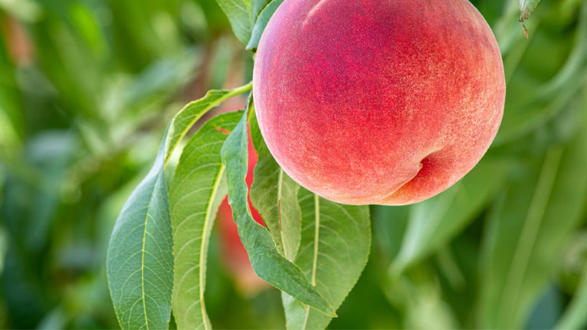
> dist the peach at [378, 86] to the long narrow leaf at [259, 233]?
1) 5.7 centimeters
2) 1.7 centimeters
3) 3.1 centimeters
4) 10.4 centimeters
1)
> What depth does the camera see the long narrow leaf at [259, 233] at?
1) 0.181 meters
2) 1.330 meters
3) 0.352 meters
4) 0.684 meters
3)
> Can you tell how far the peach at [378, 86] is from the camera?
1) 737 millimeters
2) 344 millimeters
2)
